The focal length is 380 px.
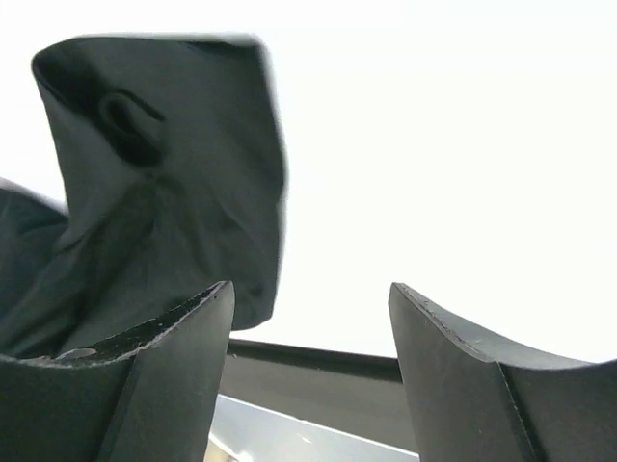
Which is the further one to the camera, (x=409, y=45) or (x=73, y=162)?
(x=73, y=162)

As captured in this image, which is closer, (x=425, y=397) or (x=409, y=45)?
(x=425, y=397)

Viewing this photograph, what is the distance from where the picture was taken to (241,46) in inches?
7.82

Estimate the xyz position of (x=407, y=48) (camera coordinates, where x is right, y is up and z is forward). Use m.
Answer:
(0.041, 0.080, 0.160)

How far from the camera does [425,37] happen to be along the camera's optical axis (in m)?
0.153

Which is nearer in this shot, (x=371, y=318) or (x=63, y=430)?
(x=63, y=430)

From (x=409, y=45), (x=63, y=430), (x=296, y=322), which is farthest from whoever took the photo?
(x=296, y=322)

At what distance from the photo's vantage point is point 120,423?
0.066 metres

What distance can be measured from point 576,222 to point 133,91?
0.909 ft

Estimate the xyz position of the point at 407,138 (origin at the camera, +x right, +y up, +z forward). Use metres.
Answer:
(0.047, 0.047, 0.186)

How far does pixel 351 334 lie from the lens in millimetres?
340

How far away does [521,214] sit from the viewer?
0.182m

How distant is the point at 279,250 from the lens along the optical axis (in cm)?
30.3

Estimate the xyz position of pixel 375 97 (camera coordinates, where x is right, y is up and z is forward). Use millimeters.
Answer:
(31, 66, 181)

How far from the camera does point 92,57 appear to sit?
0.821 ft

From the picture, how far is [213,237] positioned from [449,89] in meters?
0.215

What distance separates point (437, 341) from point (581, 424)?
4.6 centimetres

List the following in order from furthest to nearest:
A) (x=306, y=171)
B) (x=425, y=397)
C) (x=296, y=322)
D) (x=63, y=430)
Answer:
(x=296, y=322) → (x=306, y=171) → (x=425, y=397) → (x=63, y=430)

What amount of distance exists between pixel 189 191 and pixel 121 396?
0.789ft

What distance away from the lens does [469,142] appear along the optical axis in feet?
0.565

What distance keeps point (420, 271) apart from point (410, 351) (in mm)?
133

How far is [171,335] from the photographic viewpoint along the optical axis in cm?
8.7

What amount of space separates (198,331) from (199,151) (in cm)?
18.4
